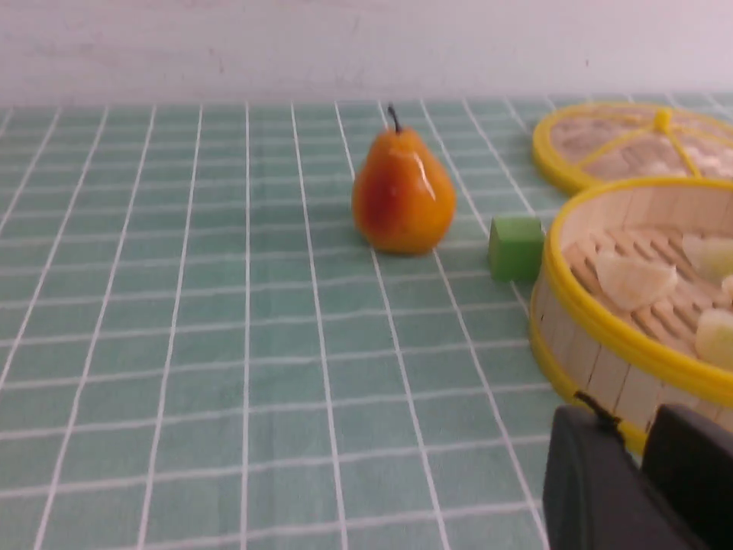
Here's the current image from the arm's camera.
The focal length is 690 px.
**Question:** Give the depth of the point at (109, 361) relative to the camera.
**Answer:** 42.5 centimeters.

**Question:** I need to know which of the point at (270, 38) and the point at (444, 409) is farther from the camera.
**Answer:** The point at (270, 38).

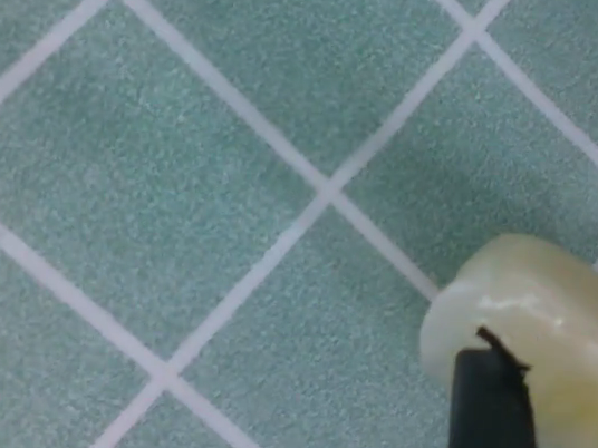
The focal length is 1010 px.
**Question:** Give the depth of the point at (499, 223) relative to the camera.
**Answer:** 18.3 centimeters.

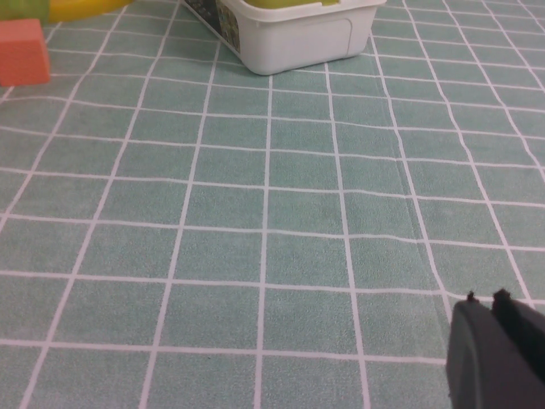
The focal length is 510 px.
**Question:** Give the depth of the point at (37, 211) relative to the camera.
**Answer:** 29.8 centimeters.

